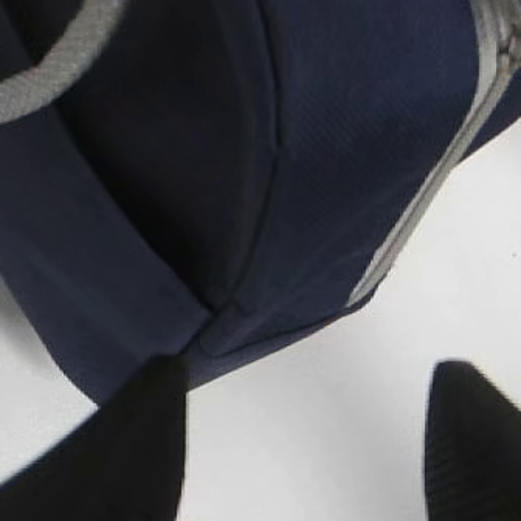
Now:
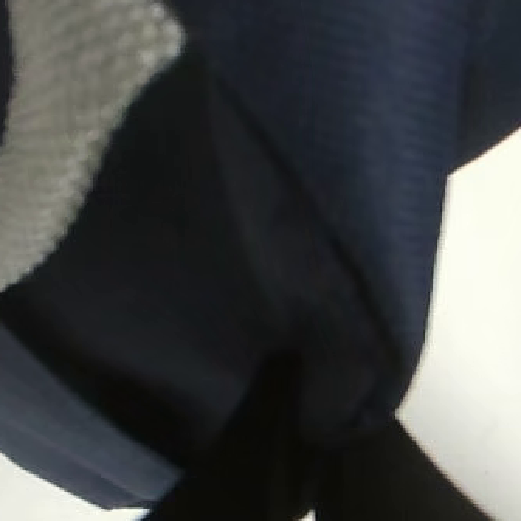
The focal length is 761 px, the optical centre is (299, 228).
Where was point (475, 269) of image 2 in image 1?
[460, 325]
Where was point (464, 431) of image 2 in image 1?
hidden
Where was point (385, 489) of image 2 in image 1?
on the gripper
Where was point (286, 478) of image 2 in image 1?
on the gripper
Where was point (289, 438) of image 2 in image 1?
on the gripper
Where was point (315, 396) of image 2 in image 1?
on the gripper
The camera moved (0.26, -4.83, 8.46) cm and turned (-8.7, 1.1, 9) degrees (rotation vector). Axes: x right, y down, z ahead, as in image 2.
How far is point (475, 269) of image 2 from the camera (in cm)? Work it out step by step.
In image 1: (460, 325)
Lens distortion: small
Corrected for the turn = (460, 325) rotated by (8.7, -1.1, -9) degrees = (448, 184)
Disparity in y = 184 − 269 = -85 px
Pixels from centre = 184 − 228 = -44 px
Depth = (focal length × move down − pixels from centre × move ahead) ÷ disparity = (761 × (-4.83) − (-44) × 8.46) ÷ (-85) = (-3675.63 − (-372.24)) ÷ (-85) = -3303.39 ÷ (-85) = 38.9 cm
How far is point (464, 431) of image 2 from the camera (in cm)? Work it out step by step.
In image 1: hidden, so can't triangulate
Depth ≈ 38.0 cm
